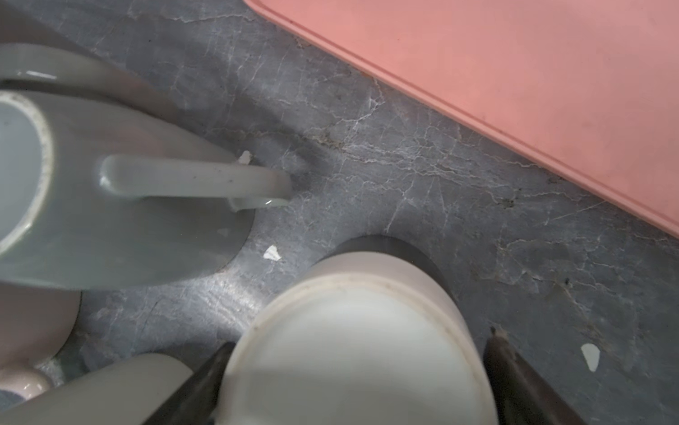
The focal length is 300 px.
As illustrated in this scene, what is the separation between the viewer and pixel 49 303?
194 mm

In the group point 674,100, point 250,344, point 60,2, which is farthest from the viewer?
point 60,2

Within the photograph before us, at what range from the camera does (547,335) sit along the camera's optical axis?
15.9cm

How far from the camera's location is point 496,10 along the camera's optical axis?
0.572 ft

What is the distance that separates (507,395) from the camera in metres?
0.081

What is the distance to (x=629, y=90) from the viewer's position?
15.7cm

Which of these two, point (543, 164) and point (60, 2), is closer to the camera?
point (543, 164)

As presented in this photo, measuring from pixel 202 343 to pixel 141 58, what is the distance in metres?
0.187

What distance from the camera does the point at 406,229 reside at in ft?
0.581

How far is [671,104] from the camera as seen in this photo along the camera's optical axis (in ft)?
0.500

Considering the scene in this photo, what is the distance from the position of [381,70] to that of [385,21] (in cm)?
3.2

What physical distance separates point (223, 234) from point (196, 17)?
0.154 metres

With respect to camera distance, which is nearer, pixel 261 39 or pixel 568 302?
pixel 568 302

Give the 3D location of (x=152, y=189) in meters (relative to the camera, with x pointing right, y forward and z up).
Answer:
(-0.067, 0.115, 0.008)

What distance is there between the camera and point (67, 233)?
0.107 meters

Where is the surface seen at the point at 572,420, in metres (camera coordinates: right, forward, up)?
(0.050, 0.065, -0.041)

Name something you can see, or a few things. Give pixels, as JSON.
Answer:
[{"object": "cream mug", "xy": [353, 393]}]
